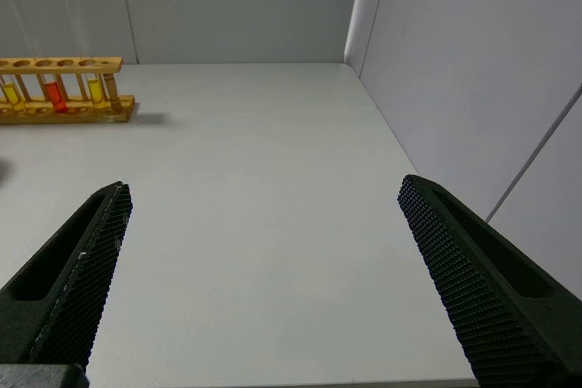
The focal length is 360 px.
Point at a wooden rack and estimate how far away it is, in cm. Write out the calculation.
Position in the image: (102, 65)
Edges: (6, 58), (7, 124)
Size in the image = sqrt((7 - 6)**2 + (124 - 58)**2) = 66 px
Physical size ~ 9.3 cm
Depth = focal length * physical size / size in the image = 360 * 9.3 / 66 = 50.7 cm
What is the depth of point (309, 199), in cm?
42.3
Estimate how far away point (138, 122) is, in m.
0.546
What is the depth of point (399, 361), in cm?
27.9
